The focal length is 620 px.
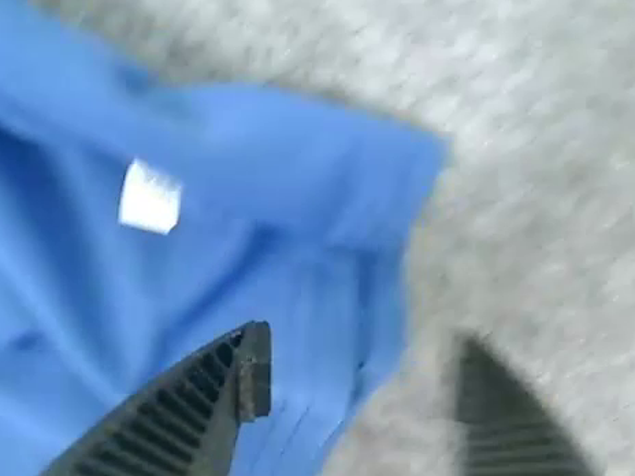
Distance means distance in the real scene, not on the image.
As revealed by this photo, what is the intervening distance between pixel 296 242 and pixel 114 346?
0.07 metres

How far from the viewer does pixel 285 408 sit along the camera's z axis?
211 millimetres

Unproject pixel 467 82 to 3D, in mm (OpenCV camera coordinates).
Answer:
(49, -50, 201)

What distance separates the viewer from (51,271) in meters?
0.18

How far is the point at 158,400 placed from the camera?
0.10 metres

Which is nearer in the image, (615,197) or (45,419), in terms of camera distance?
(45,419)

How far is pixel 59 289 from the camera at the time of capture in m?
0.18

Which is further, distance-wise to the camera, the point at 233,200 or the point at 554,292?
the point at 554,292

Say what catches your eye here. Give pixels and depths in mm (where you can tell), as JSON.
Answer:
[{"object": "blue shirt", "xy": [29, 309]}, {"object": "white label", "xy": [148, 199], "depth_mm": 188}]

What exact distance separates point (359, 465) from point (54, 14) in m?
0.18

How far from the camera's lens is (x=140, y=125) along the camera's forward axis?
6.89 inches

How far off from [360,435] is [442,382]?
35 millimetres

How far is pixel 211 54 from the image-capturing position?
185mm

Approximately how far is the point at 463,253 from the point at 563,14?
0.277ft

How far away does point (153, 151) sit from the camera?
7.03 inches

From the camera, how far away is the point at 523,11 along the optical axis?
0.20 metres

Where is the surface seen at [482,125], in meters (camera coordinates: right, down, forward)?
(0.055, -0.037, 0.205)

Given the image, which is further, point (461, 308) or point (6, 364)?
point (461, 308)
